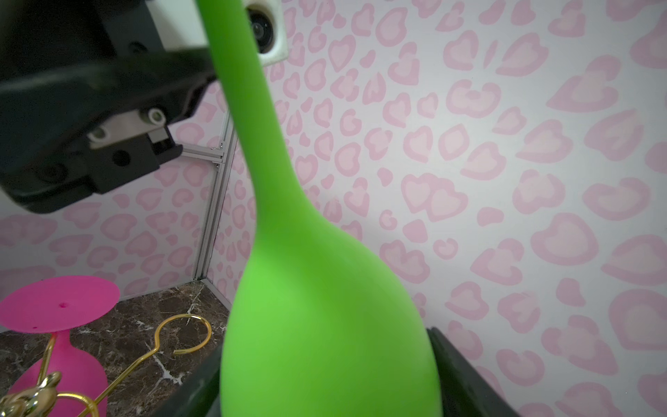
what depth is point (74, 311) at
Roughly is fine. About 8 in.
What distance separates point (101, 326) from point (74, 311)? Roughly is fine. About 18 in.
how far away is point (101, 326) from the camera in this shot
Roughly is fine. About 21 in.
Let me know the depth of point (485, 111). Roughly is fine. About 16 in.
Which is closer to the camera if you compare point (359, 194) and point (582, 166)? Point (582, 166).
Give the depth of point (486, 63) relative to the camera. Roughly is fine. About 16 in.
